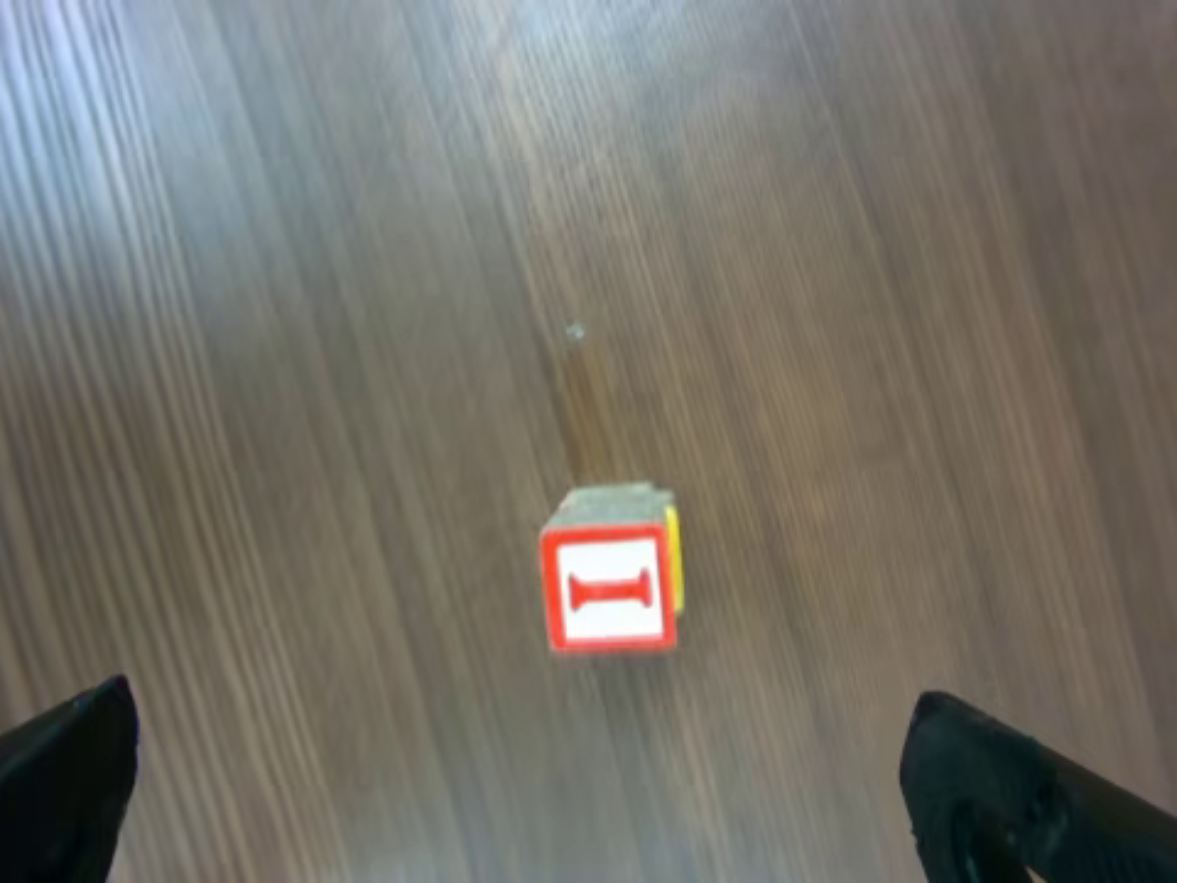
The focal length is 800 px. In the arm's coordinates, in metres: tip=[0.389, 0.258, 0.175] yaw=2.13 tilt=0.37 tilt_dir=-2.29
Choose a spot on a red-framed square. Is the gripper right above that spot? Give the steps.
Red-framed square: pixel (579, 535)
Spot straight below the gripper: (566, 562)
Offset right in the image ≈ 0.003 m
Offset up in the image ≈ 0.006 m
Image right, in the arm's axes = (cos(yaw), sin(yaw)) = (cos(2.13), sin(2.13)) = (-0.531, 0.848)
Image up, in the arm's axes = (-sin(yaw), cos(yaw)) = (-0.848, -0.531)
Move = offset right · image right + offset up · image up = 0.003 · (-0.531, 0.848) + 0.006 · (-0.848, -0.531) = (-0.007, -0.001) m
Target = tip + move = (0.389, 0.258) + (-0.007, -0.001) = (0.382, 0.257) m
Distance to move = √((-0.007)² + (-0.001)²) = 0.007 m
Lined up (within 0.02 m)? 0.007 < 0.02, so yes
